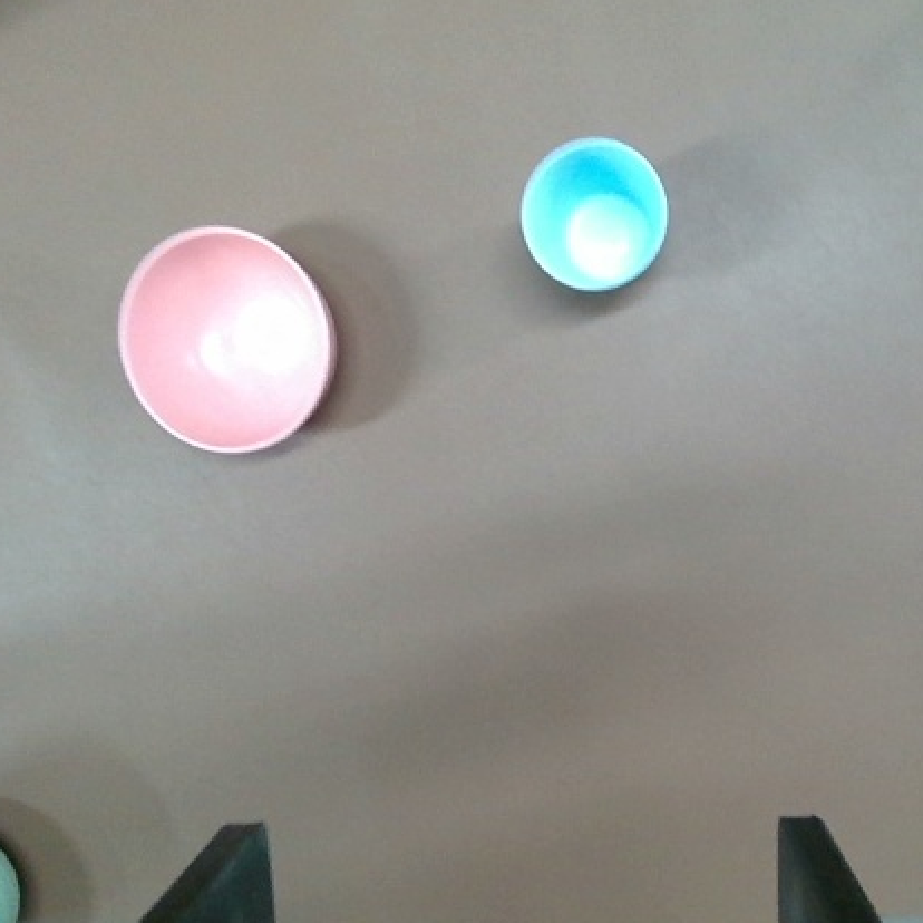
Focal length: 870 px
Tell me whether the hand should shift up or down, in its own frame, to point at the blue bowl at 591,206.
up
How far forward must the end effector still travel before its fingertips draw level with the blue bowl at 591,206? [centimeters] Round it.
39
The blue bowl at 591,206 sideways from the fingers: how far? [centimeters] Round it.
right by 2
